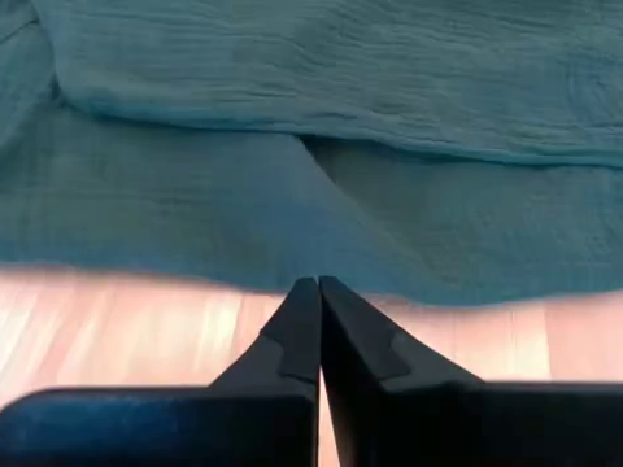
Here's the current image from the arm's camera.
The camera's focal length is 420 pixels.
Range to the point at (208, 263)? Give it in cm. Its depth is about 16.4 centimetres.
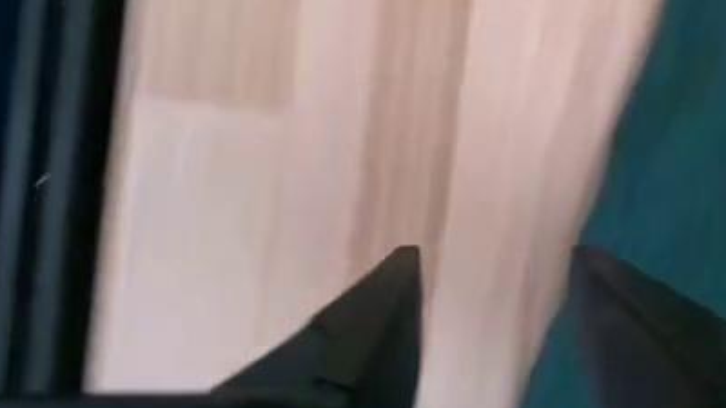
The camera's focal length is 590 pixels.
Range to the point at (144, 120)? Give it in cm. Its depth is about 17.3 centimetres.
